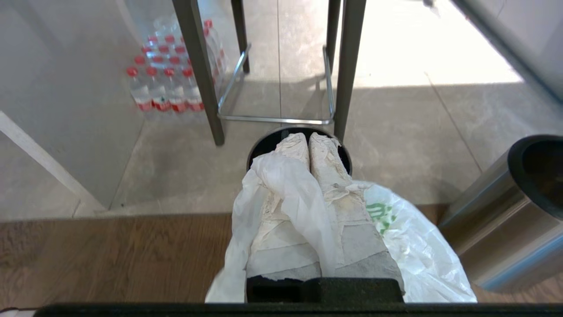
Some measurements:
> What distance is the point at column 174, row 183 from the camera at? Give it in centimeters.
89.0 centimeters
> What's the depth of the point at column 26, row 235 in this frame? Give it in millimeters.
793 millimeters
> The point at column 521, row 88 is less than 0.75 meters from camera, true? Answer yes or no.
No
